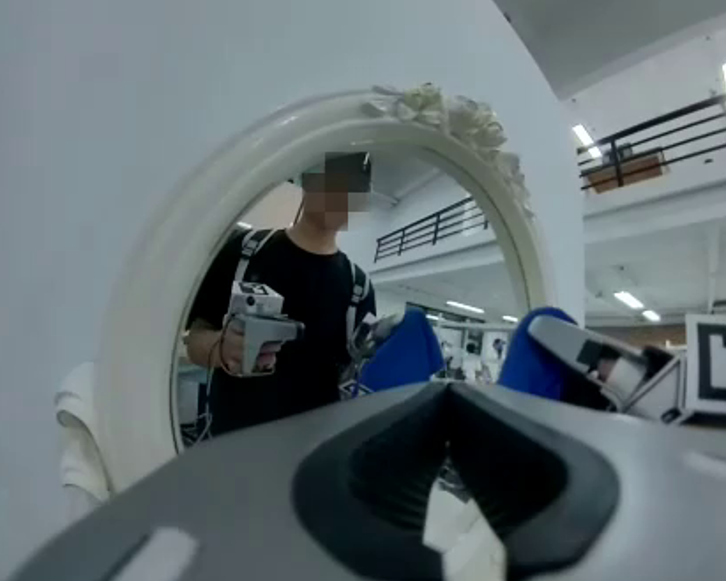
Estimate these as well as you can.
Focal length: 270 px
Q: How far does the camera sit from the cloth @ <521, 373>, in mm? A rough figure will do. Tell me briefly.
A: Along the camera's viewing axis, the cloth @ <521, 373> is 196 mm out.
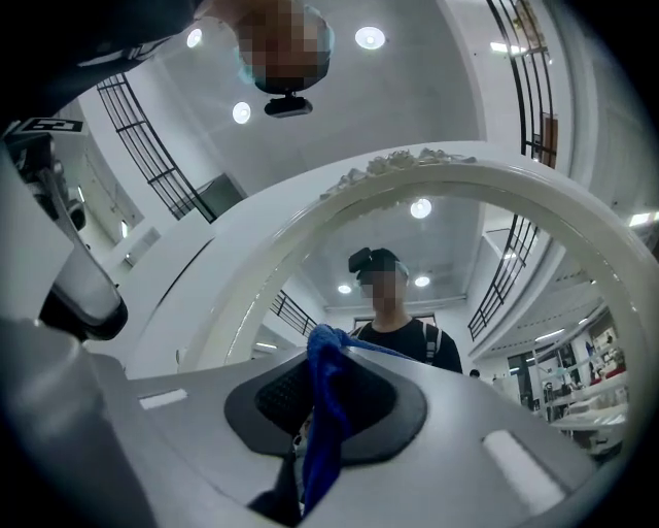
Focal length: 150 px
Q: How far does the camera sit from the spot at <455, 174>, in mm? A rough figure will do. Tell me briefly.
A: Along the camera's viewing axis, the spot at <455, 174> is 204 mm out.
